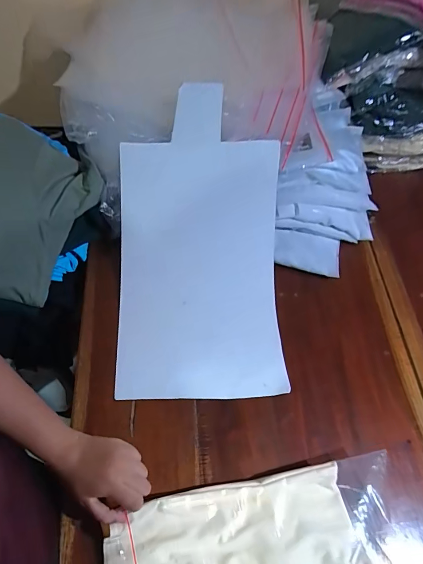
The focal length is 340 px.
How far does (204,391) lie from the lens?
0.529m

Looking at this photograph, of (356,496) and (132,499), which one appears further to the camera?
(356,496)

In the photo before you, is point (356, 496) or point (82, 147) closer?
point (356, 496)

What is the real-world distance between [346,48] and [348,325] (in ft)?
1.647

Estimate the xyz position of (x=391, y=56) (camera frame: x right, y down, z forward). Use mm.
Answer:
(318, -382, 774)

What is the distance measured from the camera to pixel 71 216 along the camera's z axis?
64.7 cm

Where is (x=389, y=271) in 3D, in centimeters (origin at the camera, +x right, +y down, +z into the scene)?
(34.6, -0.2, 73.5)

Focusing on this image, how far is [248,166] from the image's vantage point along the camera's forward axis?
0.695 m

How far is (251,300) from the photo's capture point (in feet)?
2.108

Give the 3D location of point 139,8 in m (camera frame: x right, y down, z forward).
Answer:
(-0.167, -0.565, 0.908)

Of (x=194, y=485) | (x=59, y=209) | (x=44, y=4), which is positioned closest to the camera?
(x=194, y=485)

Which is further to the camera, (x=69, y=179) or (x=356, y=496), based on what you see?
(x=69, y=179)

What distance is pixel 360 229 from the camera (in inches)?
29.69

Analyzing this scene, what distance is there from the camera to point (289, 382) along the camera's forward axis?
55.0 centimetres

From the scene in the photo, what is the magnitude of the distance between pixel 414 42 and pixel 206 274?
55.1cm

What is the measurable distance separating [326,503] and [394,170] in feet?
2.600

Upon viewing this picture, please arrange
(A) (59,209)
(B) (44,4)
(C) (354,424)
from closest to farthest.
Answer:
(C) (354,424) < (A) (59,209) < (B) (44,4)

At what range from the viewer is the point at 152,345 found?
57.1 cm

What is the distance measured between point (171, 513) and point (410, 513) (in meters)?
0.347

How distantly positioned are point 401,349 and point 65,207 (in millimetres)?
647

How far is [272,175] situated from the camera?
2.295ft

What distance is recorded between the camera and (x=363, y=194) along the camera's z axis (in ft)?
2.420

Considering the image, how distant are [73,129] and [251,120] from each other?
31.6cm
